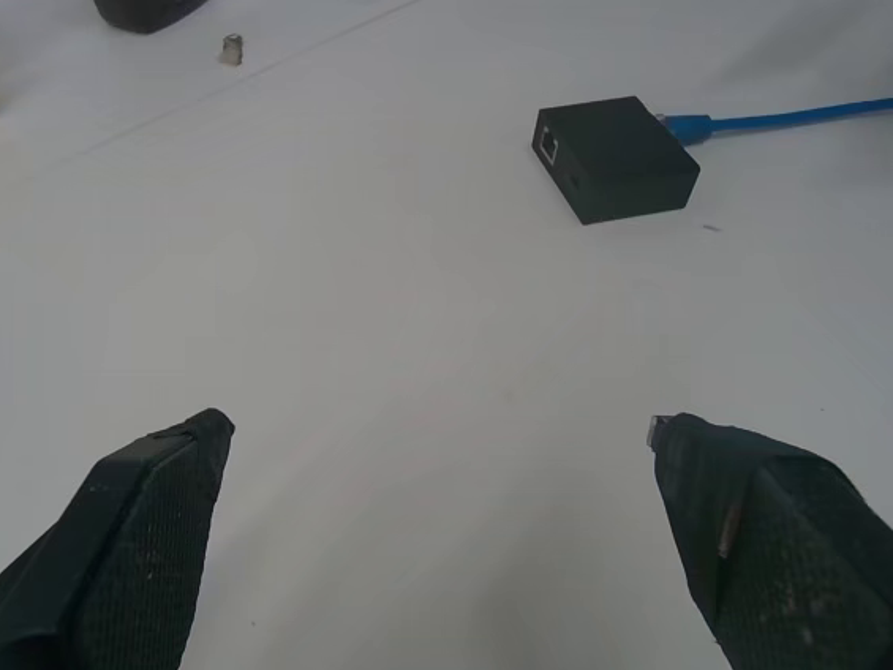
Confirm or deny: the small black box at pixel (614,158) is wider than 7 cm. Return a boolean. Answer: false
